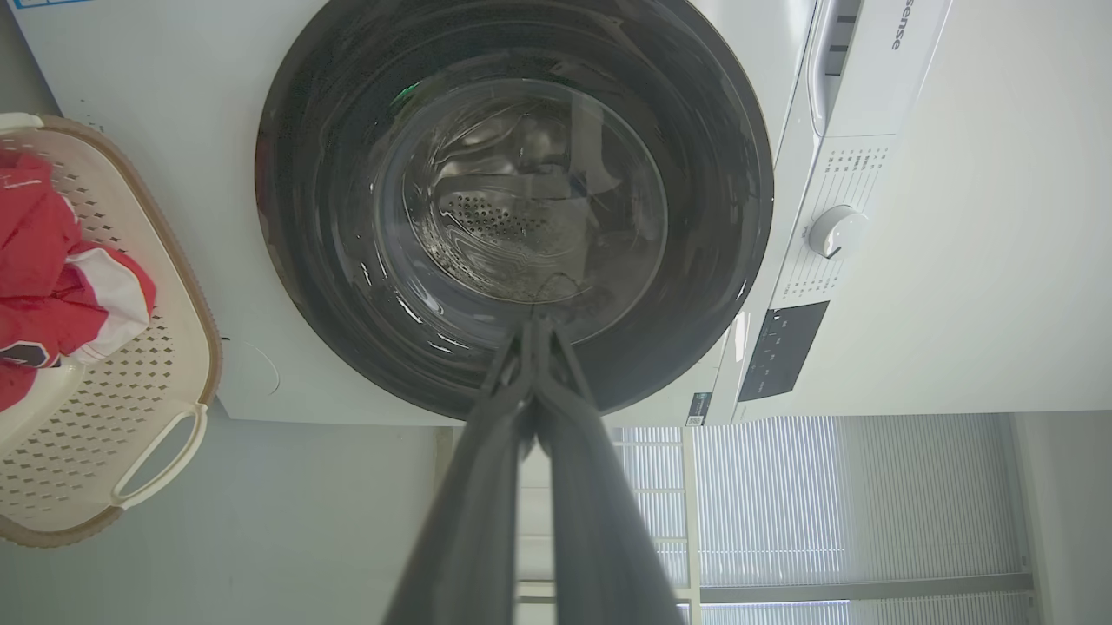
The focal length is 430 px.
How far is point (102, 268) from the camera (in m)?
0.381
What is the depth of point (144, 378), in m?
0.445
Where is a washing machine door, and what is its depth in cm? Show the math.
Pixel: (330, 286)
Endpoints: (258, 209), (771, 209)
Size in pixels = 771 - 258 = 513 px
Real size ≈ 48.9 cm
Depth = focal length · real size / size in pixels = 430 · 48.9 / 513 = 41.0 cm
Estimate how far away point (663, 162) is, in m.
0.408
